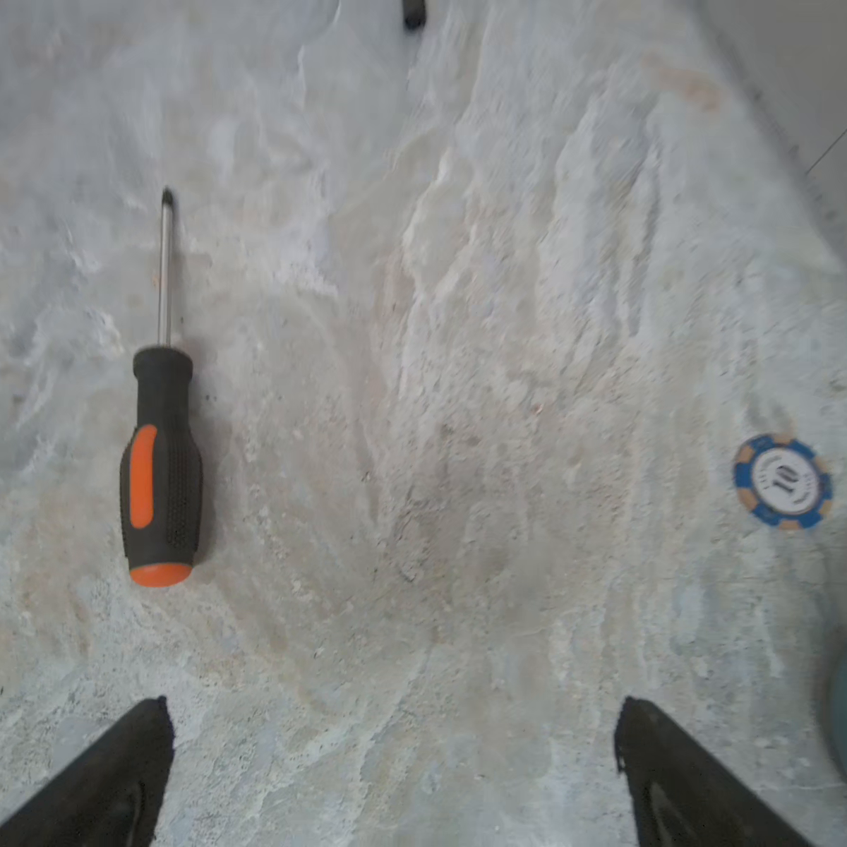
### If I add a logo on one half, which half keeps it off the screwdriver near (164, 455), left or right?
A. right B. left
A

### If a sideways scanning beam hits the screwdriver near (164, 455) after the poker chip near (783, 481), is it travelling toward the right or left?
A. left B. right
A

